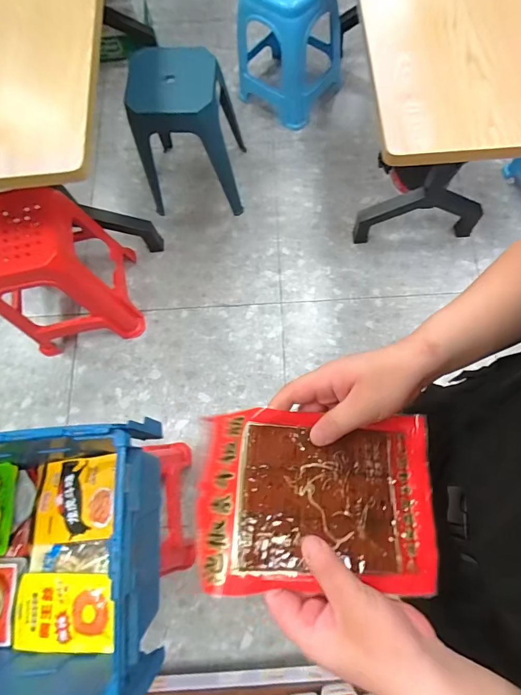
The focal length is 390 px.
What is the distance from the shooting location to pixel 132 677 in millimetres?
621

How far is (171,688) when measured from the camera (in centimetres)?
105.1

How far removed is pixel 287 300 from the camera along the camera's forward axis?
1536 mm

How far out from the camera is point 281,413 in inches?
14.42

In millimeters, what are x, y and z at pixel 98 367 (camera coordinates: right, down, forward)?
(-592, 81, 1507)

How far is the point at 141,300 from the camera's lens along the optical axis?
160.3cm

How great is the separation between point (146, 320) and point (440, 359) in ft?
4.462

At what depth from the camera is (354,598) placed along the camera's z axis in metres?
0.284

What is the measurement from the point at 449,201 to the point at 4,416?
5.985ft

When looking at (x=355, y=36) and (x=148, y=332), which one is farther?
(x=355, y=36)

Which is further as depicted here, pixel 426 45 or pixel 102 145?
pixel 102 145

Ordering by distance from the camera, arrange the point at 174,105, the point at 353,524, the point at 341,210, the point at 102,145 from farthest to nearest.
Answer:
the point at 102,145 > the point at 341,210 > the point at 174,105 > the point at 353,524

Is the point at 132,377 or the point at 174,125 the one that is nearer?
the point at 174,125

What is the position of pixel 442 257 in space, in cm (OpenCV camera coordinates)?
(75.3, -36.5, 155.9)

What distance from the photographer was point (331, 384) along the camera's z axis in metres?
0.357

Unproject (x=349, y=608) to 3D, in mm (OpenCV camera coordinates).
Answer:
(67, 196, 282)

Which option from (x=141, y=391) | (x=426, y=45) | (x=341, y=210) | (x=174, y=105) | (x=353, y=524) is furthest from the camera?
(x=341, y=210)

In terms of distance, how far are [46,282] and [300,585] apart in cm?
117.5

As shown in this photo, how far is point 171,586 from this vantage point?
4.246ft

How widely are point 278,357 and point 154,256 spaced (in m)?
0.677

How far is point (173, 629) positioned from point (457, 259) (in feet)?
5.524

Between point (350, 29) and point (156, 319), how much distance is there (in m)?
1.517

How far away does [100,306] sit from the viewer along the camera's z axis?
1.382 metres
